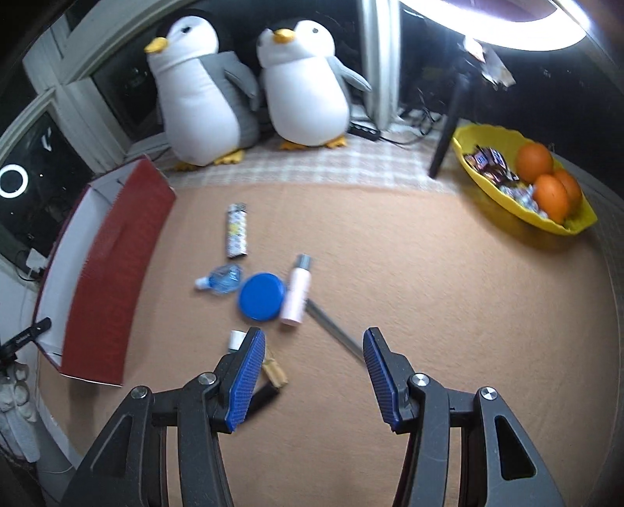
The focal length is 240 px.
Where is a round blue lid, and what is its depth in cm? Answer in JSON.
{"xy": [262, 297], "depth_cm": 23.3}
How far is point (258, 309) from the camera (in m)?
0.229
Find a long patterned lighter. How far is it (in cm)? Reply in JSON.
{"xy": [236, 230], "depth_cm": 28.0}
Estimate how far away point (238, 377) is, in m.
0.077
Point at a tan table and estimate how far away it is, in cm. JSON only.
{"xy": [429, 273], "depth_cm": 23.4}
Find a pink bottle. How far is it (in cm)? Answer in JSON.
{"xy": [297, 291], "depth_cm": 22.6}
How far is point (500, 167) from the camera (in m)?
0.240
